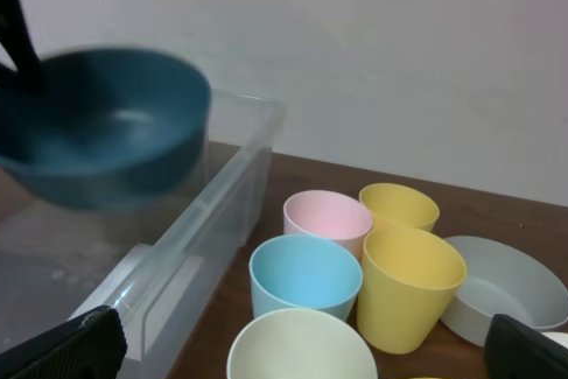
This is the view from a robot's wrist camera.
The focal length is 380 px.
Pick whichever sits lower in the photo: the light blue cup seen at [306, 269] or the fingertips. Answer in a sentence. The fingertips are lower in the photo.
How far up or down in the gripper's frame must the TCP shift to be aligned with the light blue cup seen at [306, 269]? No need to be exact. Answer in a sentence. It's 4 in down in the gripper's frame.
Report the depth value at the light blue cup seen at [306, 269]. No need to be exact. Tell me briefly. Approximately 12 in.
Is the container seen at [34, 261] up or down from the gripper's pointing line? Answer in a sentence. The gripper should go down.
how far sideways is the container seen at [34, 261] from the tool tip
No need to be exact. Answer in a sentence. My estimate is 9 in left.
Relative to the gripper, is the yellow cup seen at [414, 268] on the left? no
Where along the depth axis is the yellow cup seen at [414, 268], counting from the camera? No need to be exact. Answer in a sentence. It's roughly 13 in from the lens.
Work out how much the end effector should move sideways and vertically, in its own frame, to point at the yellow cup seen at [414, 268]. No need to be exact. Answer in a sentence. Shift 4 in right and 4 in down.
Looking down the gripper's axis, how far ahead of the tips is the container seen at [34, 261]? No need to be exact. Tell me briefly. 8 in in the pointing direction.
